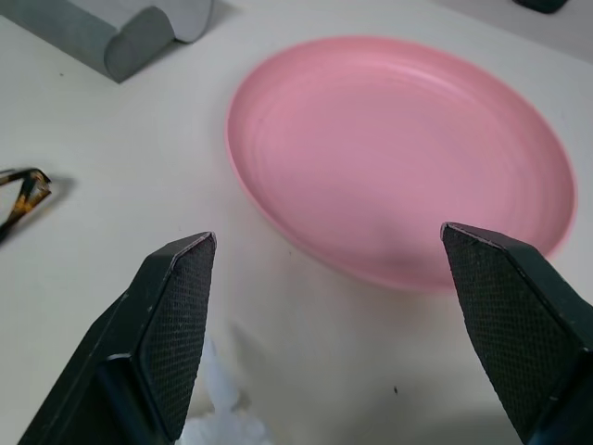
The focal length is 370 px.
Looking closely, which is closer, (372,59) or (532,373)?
(532,373)

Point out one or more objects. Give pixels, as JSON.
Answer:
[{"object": "pink plate", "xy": [398, 158]}]

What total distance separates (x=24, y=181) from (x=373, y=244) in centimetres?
18.3

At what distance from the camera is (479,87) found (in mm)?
277

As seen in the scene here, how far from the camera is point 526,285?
0.067 metres

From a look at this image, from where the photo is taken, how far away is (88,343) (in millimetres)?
60

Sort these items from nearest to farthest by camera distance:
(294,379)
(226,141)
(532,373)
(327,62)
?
(532,373), (294,379), (226,141), (327,62)

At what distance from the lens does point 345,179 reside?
0.714 feet

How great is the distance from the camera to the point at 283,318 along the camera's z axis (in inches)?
6.48

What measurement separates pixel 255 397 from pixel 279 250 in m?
0.067

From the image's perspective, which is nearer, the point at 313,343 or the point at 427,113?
the point at 313,343

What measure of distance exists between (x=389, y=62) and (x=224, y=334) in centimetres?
24.8

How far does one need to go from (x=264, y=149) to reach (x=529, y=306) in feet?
0.589

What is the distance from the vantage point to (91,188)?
0.200m

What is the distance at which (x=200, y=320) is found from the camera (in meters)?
0.088

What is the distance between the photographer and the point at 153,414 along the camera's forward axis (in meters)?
0.064

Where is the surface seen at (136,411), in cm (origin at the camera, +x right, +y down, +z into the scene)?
(-2.6, 3.2, 6.1)

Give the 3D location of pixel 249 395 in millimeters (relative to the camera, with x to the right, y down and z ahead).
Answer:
(-17, 70, 146)
